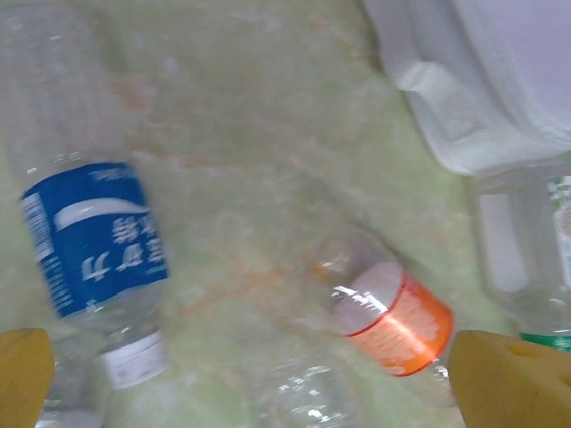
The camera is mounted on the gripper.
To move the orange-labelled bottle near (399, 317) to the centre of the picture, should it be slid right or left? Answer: Left.
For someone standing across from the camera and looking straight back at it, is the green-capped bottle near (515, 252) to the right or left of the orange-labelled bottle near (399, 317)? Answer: Left.
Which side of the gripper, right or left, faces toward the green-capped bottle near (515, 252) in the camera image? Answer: Right.
